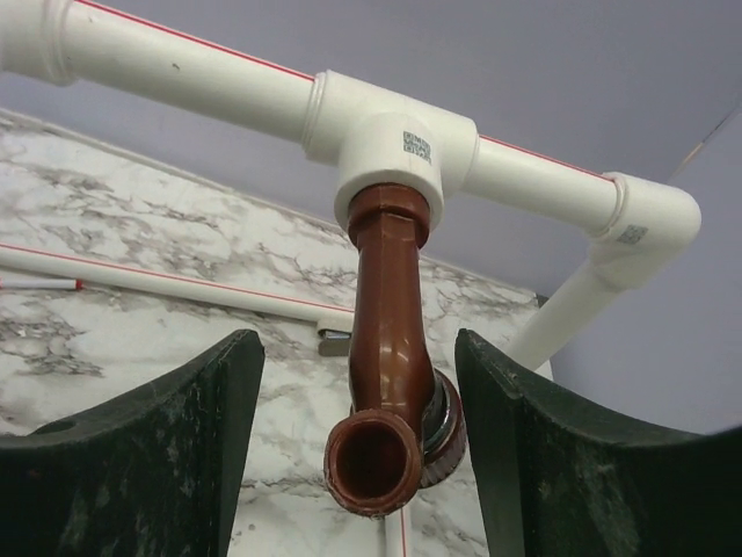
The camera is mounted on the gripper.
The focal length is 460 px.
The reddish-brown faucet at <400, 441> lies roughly 6cm from the fingertips.
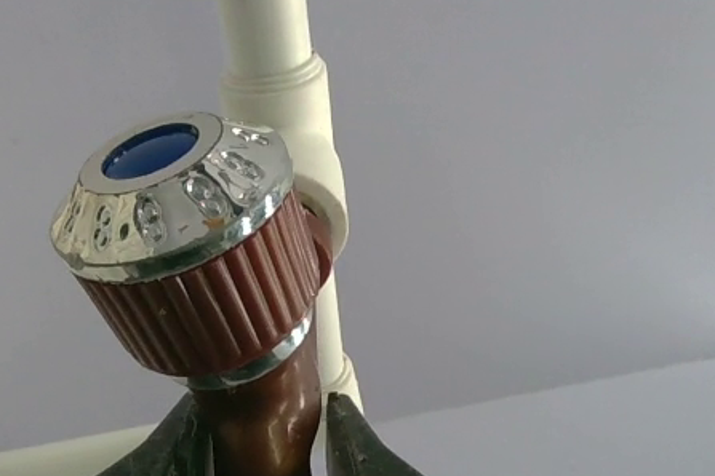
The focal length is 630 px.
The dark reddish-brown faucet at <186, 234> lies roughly 7cm from the fingertips.
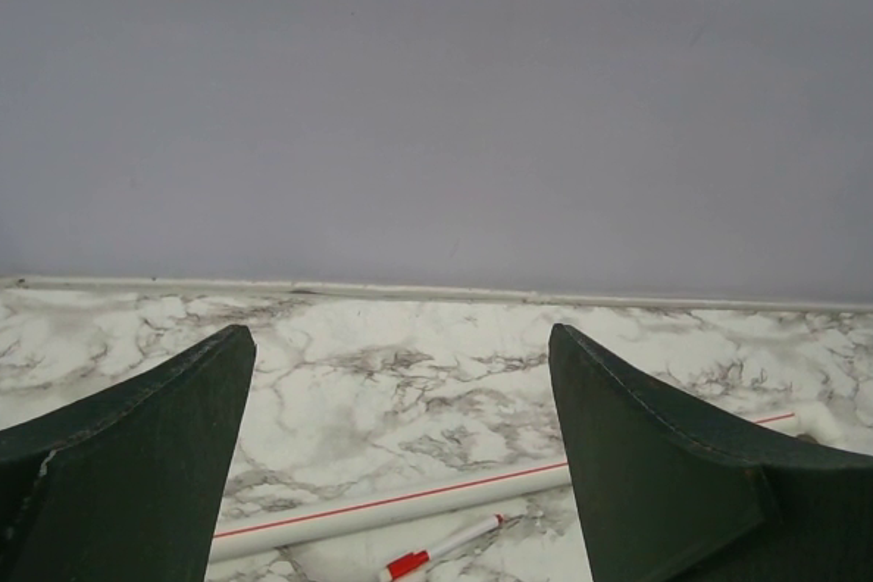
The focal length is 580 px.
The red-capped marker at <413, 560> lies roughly 37cm from the fingertips.
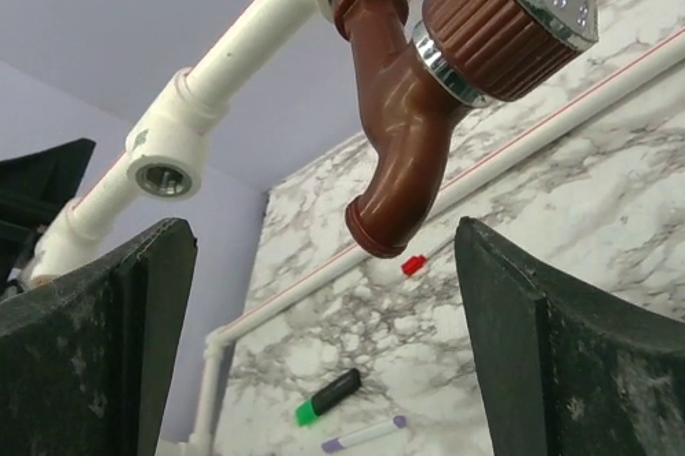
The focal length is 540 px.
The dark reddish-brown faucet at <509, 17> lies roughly 7cm from the fingertips.
